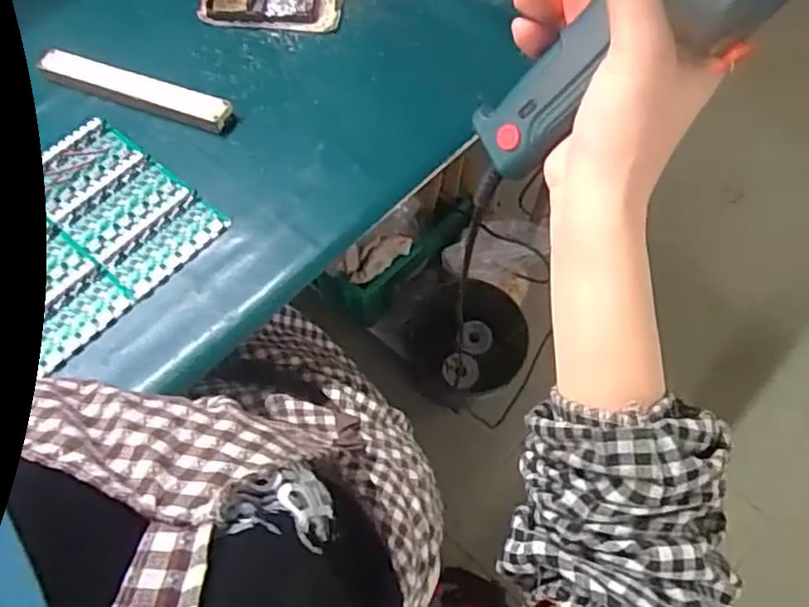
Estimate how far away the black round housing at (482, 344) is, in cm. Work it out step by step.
Endpoints: (454, 280), (454, 409)
Real span ≈ 23.5 cm
Span in pixels = 409 − 280 = 129 px
Focal length ≈ 660 px
Depth = focal length × real span ÷ span in pixels = 660 × 23.5 ÷ 129 = 120.2 cm
